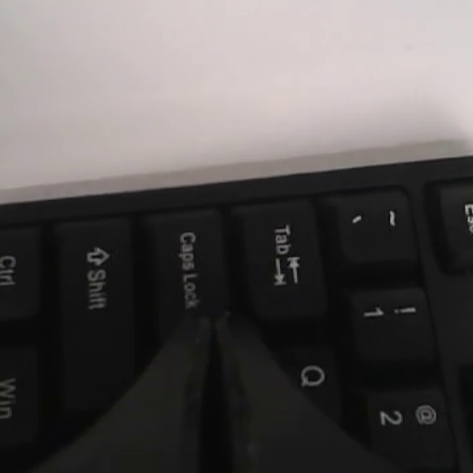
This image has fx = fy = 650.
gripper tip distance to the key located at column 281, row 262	0.029 m
